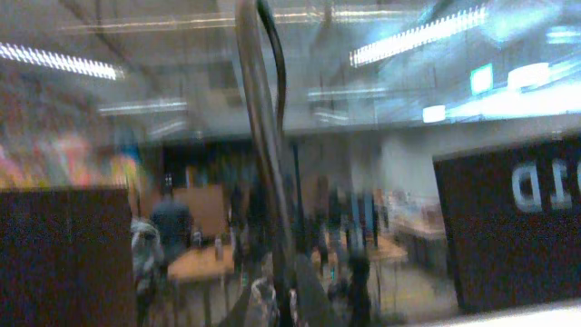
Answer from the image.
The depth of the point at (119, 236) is 1.32 meters.
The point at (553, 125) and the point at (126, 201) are 4.09 meters apart.
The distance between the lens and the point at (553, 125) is 3.17 meters.
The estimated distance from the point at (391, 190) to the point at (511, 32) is 2.18 meters.
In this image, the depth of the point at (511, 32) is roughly 3.21 meters.
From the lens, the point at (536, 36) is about 3.15 meters away.
